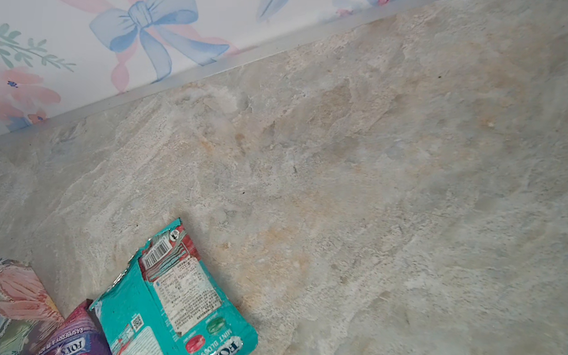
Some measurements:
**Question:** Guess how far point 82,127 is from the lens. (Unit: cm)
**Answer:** 43.5 centimetres

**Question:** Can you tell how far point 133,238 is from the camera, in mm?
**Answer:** 339 millimetres

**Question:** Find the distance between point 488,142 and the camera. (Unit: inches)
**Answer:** 12.1 inches

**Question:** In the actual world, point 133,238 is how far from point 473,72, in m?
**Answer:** 0.394 metres

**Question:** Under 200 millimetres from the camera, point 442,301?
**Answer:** no

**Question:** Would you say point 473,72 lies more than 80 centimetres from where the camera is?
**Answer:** no

